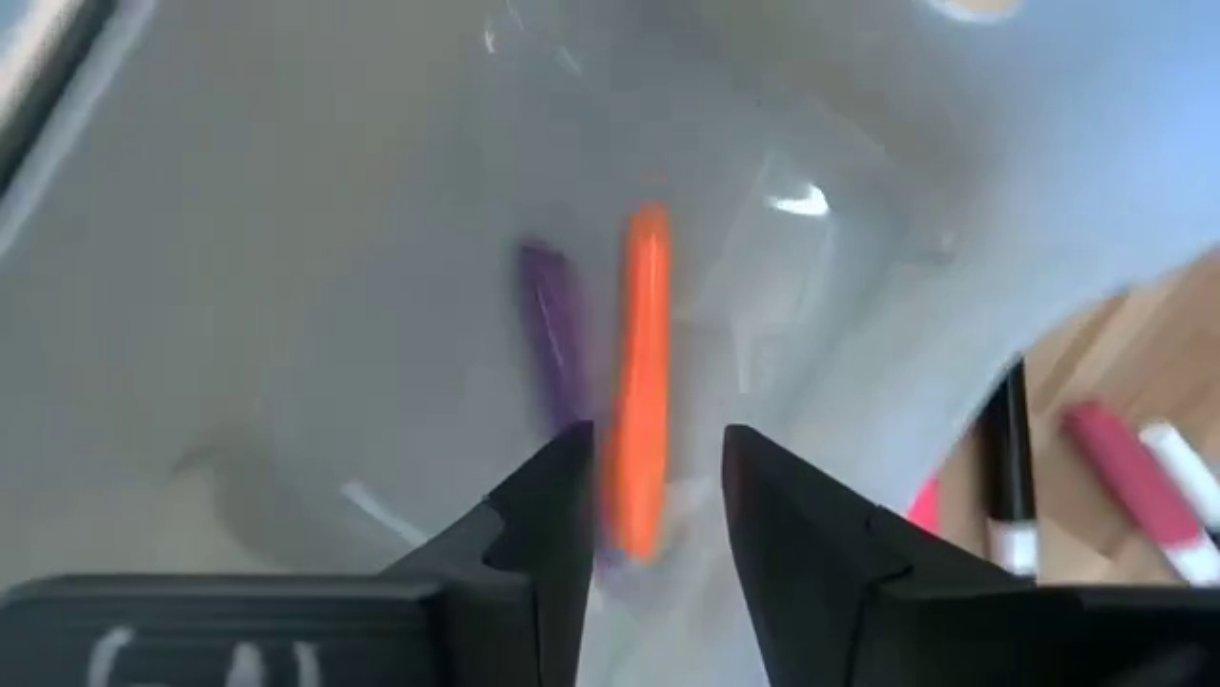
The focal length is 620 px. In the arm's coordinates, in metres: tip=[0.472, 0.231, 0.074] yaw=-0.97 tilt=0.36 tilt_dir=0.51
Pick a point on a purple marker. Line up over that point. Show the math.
Purple marker: pixel (553, 334)
Going straight down, the gripper lands at: (652, 432)
Offset right in the picture ≈ -0.024 m
Offset up in the picture ≈ 0.024 m
Picture right, in the arm's axes = (cos(yaw), sin(yaw)) = (cos(-0.97), sin(-0.97)) = (0.565, -0.825)
Picture up, in the arm's axes = (-sin(yaw), cos(yaw)) = (0.825, 0.565)
Move = offset right × picture right + offset up × picture up = -0.024 × (0.565, -0.825) + 0.024 × (0.825, 0.565) = (0.006, 0.033) m
Target = tip + move = (0.472, 0.231) + (0.006, 0.033) = (0.478, 0.264) m
Length of the move = √(0.006² + 0.033²) = 0.034 m
Already lined up (within 0.02 m)? 0.034 ≥ 0.02, so no
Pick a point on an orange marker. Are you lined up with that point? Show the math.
Orange marker: pixel (645, 363)
Going straight down, the gripper lands at: (652, 432)
Offset right in the picture ≈ -0.002 m
Offset up in the picture ≈ 0.017 m
Picture right, in the arm's axes = (cos(yaw), sin(yaw)) = (cos(-0.97), sin(-0.97)) = (0.565, -0.825)
Picture up, in the arm's axes = (-sin(yaw), cos(yaw)) = (0.825, 0.565)
Move = offset right × picture right + offset up × picture up = -0.002 × (0.565, -0.825) + 0.017 × (0.825, 0.565) = (0.013, 0.011) m
Target = tip + move = (0.472, 0.231) + (0.013, 0.011) = (0.485, 0.242) m
Length of the move = √(0.013² + 0.011²) = 0.017 m
Lined up (within 0.02 m)? 0.017 < 0.02, so yes
